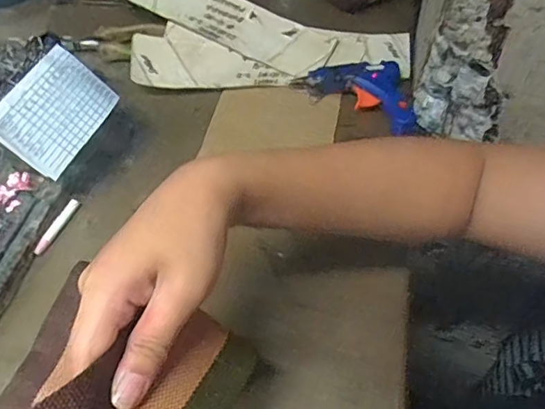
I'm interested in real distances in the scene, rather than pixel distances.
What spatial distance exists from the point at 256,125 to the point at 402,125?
15.4 centimetres

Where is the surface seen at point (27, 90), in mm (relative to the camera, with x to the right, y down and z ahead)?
(-202, -94, 436)

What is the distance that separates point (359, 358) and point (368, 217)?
11.8 cm

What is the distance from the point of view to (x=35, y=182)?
485 millimetres

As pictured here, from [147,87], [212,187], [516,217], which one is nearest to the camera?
[212,187]

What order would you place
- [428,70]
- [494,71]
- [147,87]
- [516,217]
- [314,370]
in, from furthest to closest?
[147,87], [428,70], [494,71], [314,370], [516,217]

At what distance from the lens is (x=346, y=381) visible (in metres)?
0.38

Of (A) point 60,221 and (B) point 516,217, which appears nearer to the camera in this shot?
(B) point 516,217

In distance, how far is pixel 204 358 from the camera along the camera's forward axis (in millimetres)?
285

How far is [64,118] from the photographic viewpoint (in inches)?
17.81

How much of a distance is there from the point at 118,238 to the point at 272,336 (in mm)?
197

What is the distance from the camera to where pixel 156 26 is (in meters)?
0.65

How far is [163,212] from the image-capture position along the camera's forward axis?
0.25 m

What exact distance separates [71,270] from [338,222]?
24.9cm

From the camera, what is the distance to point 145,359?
0.24 m

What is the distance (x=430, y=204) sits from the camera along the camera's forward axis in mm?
351

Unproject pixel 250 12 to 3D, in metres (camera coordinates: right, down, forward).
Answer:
(-0.026, -0.233, 0.639)

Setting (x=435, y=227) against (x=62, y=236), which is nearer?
(x=435, y=227)

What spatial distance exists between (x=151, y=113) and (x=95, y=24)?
0.24m

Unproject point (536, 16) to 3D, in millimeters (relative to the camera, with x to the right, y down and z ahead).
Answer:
(197, -140, 387)

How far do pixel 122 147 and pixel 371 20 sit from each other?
379mm

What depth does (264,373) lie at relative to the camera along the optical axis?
0.39m

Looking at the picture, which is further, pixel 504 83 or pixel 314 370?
pixel 504 83
